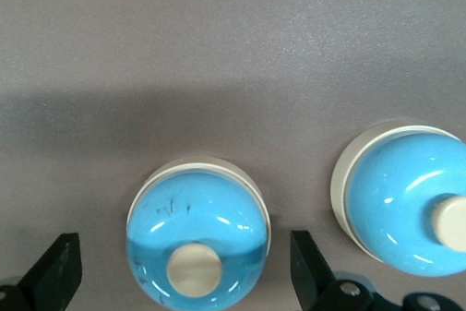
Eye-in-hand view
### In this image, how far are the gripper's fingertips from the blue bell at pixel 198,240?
Roughly 43 mm.

